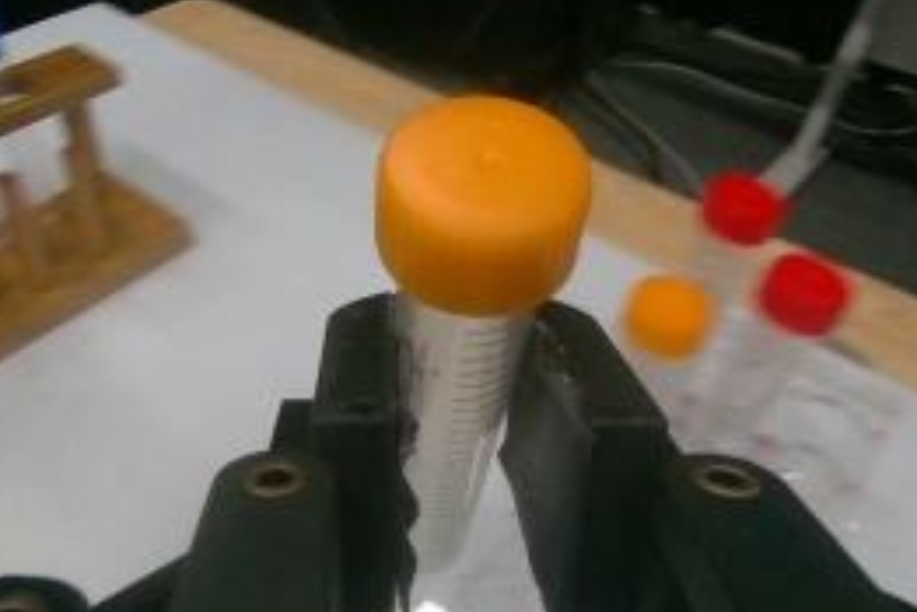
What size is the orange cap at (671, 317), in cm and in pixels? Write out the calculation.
Real size ≈ 1.9 cm
Edges: (632, 305), (708, 330)
Size in the image = √((708 − 632)² + (330 − 305)²) = 80 px
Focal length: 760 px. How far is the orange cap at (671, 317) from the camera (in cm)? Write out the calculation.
Depth = focal length × real size ÷ size in the image = 760 × 1.9 ÷ 80 = 18.1 cm
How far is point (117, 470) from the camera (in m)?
0.29
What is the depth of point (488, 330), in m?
0.08
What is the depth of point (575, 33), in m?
1.62
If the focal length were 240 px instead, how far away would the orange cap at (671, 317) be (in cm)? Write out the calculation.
Depth = focal length × real size ÷ size in the image = 240 × 1.9 ÷ 80 = 5.7 cm
